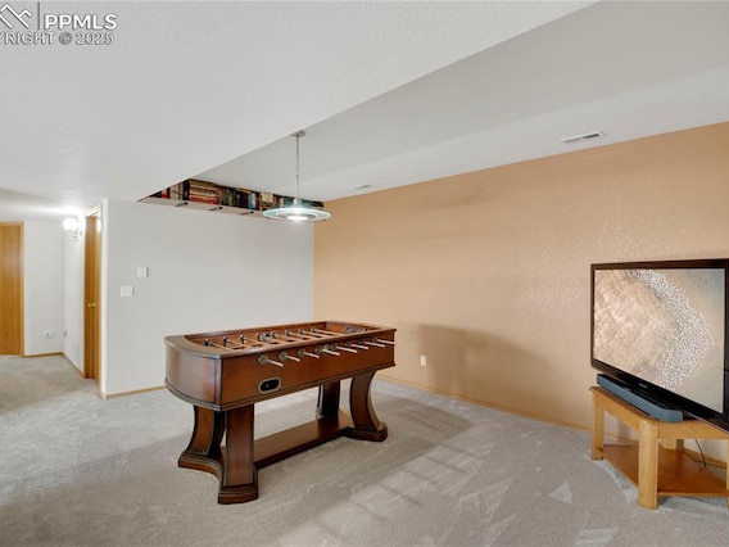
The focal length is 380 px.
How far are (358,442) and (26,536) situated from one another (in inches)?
78.6

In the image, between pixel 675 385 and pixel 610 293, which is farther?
pixel 610 293

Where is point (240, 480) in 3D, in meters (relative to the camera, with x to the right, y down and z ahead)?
(-0.74, 1.25, 2.28)

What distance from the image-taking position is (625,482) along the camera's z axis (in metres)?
2.43

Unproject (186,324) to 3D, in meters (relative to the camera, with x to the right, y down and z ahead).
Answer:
(-2.14, 0.61, 4.56)

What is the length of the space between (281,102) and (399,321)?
3339mm

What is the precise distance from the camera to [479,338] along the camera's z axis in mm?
3917

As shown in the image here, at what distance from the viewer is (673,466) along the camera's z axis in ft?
8.12

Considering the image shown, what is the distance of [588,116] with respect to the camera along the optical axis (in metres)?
2.54

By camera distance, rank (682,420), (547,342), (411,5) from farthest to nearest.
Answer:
1. (547,342)
2. (682,420)
3. (411,5)

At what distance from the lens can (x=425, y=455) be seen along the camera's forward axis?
9.14 ft

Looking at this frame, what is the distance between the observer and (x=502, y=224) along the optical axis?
376 centimetres

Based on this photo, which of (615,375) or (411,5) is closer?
(411,5)

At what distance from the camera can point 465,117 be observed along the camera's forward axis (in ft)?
8.49

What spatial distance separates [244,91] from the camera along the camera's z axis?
66.6 inches

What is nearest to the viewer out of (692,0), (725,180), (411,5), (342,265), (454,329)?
(411,5)

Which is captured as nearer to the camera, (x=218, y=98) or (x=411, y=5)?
(x=411, y=5)

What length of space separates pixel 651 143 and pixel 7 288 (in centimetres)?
874

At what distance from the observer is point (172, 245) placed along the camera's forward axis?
446 centimetres

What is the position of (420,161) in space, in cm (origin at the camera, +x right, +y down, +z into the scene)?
(54, -108, 362)

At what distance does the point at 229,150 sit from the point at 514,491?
2804 mm

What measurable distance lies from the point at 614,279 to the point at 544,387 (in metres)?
1.22

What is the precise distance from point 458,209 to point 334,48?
2.99 meters
